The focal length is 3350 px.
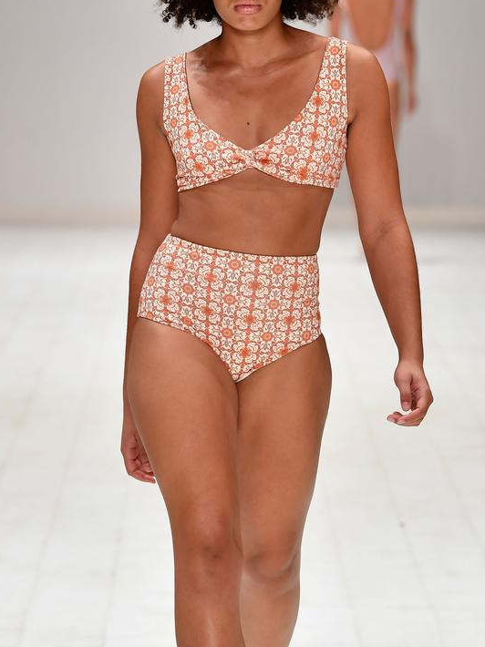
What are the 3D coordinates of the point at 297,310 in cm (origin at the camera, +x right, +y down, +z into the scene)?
(8, -2, 512)

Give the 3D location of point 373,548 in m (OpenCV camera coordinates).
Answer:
(0.33, 0.56, 8.42)

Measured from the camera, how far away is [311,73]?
507 centimetres

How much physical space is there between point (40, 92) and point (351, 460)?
14140mm

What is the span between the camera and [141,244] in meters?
5.31

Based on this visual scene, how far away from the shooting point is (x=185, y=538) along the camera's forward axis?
15.4 feet

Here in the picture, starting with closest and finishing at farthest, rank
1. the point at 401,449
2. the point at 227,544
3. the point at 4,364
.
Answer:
the point at 227,544 < the point at 401,449 < the point at 4,364

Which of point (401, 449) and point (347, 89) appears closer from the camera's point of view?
point (347, 89)

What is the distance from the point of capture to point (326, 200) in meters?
5.19

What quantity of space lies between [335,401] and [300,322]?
692 centimetres

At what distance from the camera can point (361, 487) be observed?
9.67 m

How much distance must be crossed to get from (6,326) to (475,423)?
169 inches

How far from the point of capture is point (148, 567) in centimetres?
804

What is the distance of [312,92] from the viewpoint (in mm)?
5038

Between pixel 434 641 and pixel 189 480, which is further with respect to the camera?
pixel 434 641

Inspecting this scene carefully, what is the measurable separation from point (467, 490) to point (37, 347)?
4885 millimetres

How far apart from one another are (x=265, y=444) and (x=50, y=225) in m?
18.7

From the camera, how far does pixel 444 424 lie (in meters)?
11.3

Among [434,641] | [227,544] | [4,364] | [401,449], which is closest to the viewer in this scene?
[227,544]

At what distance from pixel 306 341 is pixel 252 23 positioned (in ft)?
1.65

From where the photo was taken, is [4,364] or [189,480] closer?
[189,480]

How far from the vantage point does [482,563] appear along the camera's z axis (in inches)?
320

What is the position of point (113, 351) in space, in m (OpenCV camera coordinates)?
(-0.54, 0.12, 13.99)
